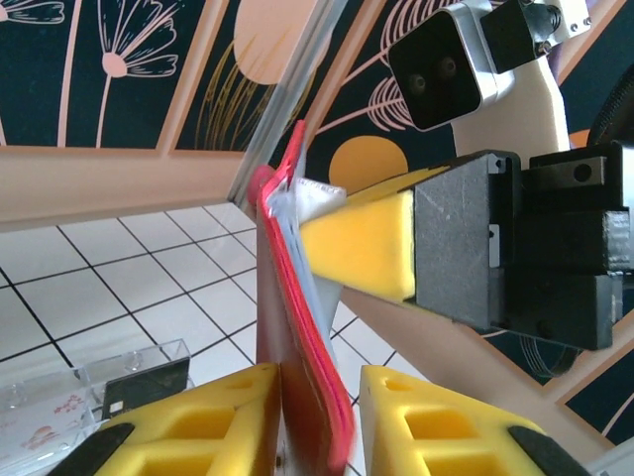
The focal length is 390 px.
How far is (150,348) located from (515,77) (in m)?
0.382

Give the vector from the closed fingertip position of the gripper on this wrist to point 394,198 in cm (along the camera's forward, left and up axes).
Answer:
(2.4, -2.3, 4.7)

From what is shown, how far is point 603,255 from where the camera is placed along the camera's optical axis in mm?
121

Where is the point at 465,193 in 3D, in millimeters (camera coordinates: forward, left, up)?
(127, -49, 15)

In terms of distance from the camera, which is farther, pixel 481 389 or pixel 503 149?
pixel 481 389

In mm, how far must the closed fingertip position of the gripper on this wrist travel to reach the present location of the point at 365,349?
666

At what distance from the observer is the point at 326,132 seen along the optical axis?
2.800 feet

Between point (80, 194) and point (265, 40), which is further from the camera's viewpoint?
point (265, 40)

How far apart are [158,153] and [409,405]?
74.2 centimetres

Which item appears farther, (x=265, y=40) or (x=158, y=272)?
(x=265, y=40)

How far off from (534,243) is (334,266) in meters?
0.074

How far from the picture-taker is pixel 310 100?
85.7 cm

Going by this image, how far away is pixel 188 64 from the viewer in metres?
0.646

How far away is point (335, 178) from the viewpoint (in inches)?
33.93

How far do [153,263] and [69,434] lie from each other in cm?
32.3

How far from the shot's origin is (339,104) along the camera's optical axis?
82.5cm

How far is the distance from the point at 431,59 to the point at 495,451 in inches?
5.95

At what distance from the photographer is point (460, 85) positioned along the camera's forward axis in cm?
15.7

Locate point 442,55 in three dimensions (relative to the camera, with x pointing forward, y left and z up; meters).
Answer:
(0.157, -0.051, 0.075)

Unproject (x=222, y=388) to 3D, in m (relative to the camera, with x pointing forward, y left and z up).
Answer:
(0.077, 0.018, -0.029)

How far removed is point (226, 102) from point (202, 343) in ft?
1.532

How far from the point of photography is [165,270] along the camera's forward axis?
638mm

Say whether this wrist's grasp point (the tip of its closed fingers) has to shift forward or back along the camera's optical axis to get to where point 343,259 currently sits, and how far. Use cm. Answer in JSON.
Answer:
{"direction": "forward", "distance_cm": 3.0}

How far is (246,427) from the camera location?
64 millimetres

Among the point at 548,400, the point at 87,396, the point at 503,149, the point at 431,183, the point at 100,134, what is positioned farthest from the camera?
the point at 548,400

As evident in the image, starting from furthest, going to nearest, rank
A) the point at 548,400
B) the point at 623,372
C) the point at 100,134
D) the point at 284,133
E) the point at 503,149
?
1. the point at 284,133
2. the point at 548,400
3. the point at 623,372
4. the point at 100,134
5. the point at 503,149

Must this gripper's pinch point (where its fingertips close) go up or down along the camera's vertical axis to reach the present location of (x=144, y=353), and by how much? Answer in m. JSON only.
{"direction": "down", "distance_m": 0.077}
